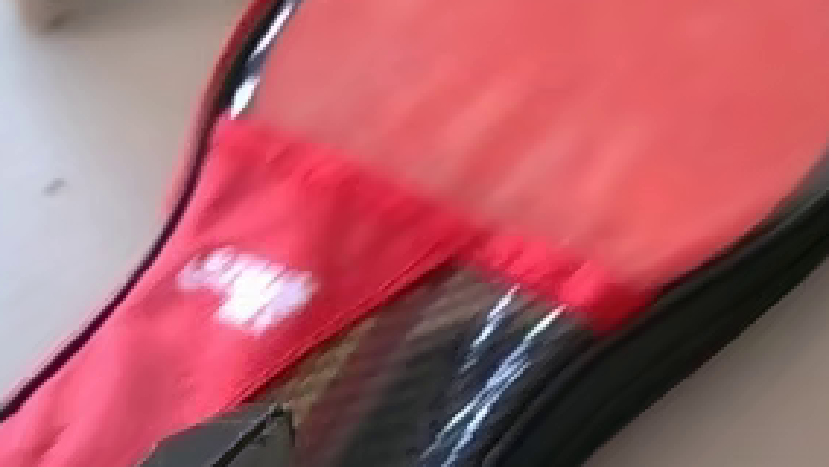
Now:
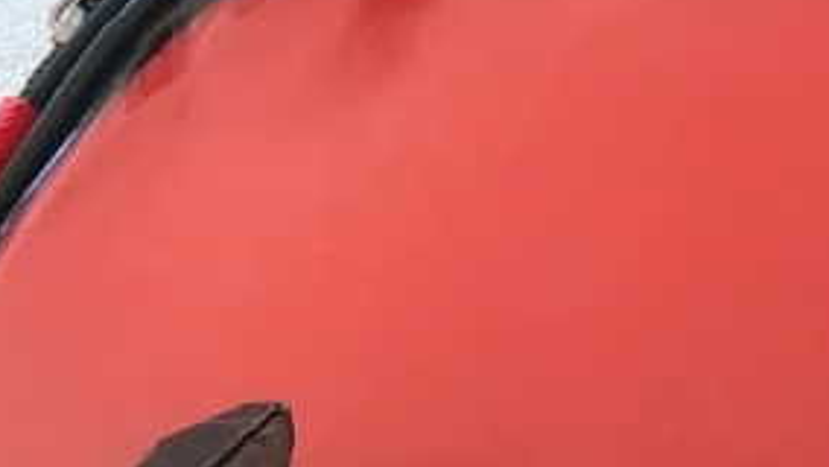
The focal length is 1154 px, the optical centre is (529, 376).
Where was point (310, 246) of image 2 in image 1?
out of view
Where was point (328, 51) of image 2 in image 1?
out of view
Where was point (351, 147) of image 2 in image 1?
out of view
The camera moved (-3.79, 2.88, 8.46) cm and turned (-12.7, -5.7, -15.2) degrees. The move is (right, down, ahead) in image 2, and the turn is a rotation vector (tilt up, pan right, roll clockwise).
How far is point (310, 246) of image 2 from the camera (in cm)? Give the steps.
Same point in image 1: out of view, so can't triangulate
Estimated depth ≈ 14.2 cm
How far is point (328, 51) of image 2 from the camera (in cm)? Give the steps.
Same point in image 1: out of view, so can't triangulate
Estimated depth ≈ 15.0 cm
